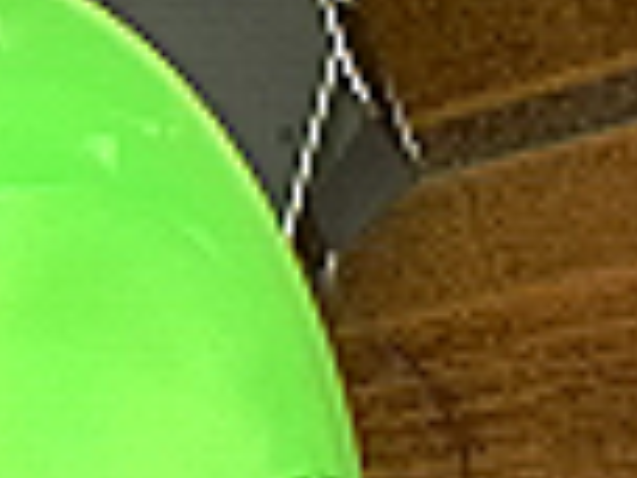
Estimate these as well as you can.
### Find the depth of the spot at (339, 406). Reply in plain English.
Estimated at 14 cm.

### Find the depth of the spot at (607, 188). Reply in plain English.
Estimated at 71 cm.

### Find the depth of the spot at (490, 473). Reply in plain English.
Estimated at 74 cm.

